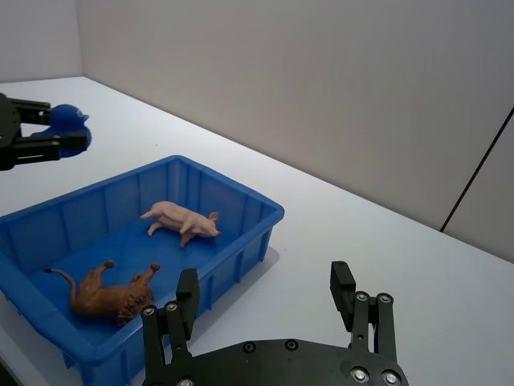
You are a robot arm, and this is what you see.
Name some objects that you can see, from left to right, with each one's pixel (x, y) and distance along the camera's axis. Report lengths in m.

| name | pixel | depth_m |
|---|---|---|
| blue plastic bin | [75, 232] | 0.337 |
| brown lion figurine | [124, 303] | 0.273 |
| pink pig figurine | [189, 223] | 0.379 |

